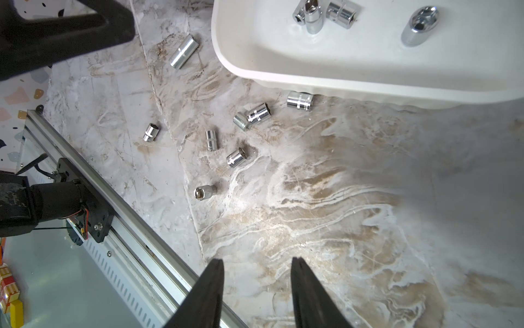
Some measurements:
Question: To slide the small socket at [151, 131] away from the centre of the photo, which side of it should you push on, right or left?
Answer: Right

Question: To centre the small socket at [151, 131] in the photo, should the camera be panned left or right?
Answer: Left

